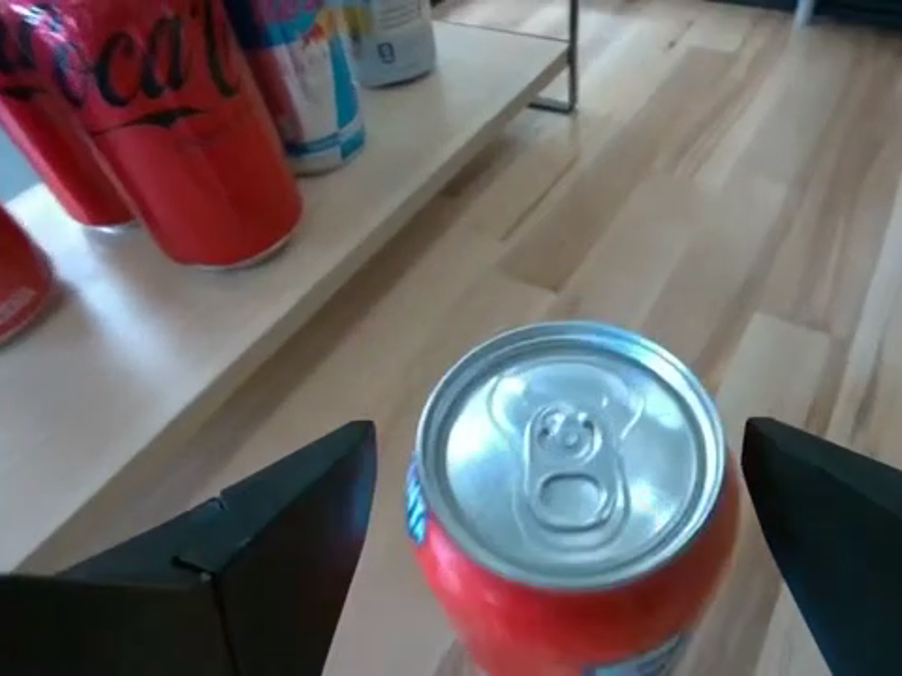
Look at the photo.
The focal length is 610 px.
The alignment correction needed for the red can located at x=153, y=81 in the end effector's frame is 128 millimetres to the left and 69 millimetres up.
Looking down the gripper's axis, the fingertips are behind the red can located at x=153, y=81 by 120 millimetres.
